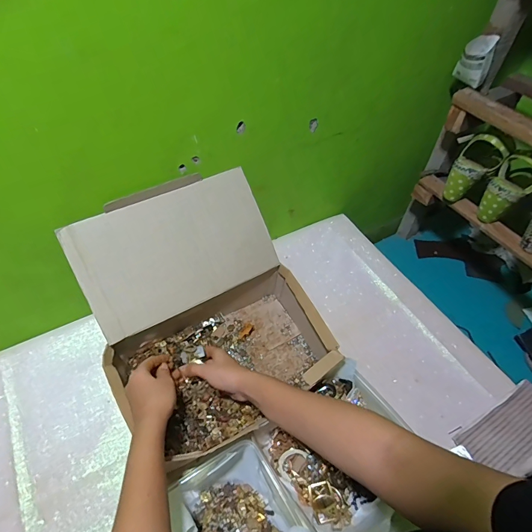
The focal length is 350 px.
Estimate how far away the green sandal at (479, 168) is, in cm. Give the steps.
Edges: (442, 196), (504, 144)
True span ≈ 16.6 cm
Apparent span = sqrt((504 - 442)^2 + (196 - 144)^2) = 81 px
Depth = focal length * true span / apparent span = 350 * 16.6 / 81 = 71.7 cm
